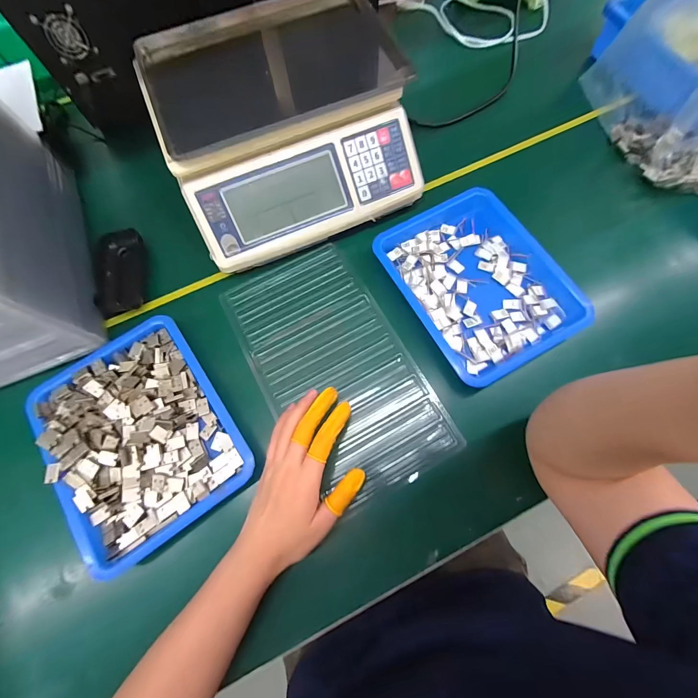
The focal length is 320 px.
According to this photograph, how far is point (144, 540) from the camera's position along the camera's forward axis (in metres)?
0.307

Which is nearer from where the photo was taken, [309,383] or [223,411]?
[223,411]

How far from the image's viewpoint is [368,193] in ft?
1.289

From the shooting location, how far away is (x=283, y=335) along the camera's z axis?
0.388 metres

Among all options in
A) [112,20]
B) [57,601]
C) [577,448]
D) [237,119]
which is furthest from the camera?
[237,119]

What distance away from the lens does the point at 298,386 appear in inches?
14.53

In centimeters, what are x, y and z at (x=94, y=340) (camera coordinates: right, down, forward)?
(-29.4, -1.0, 37.2)

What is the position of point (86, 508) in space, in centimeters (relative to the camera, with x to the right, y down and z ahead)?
(-25.6, 15.5, 31.3)

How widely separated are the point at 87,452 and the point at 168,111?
0.471 metres

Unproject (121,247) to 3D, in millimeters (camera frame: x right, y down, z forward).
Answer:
(-296, -132, 419)

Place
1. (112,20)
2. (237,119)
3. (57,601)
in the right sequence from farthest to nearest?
(237,119)
(112,20)
(57,601)

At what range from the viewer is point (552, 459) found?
0.272 m

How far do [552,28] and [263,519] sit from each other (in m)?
0.848

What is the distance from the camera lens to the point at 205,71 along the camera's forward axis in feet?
1.537

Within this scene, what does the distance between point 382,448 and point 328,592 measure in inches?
5.59

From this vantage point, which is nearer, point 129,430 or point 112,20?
point 129,430

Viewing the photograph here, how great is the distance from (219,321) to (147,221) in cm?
29.9

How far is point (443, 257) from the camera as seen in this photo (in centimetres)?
40.2

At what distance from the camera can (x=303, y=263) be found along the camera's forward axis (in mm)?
412

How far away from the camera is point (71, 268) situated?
36.9 cm

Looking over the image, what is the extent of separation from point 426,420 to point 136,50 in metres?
0.538

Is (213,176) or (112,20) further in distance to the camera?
(112,20)

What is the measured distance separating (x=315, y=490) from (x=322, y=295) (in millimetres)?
227
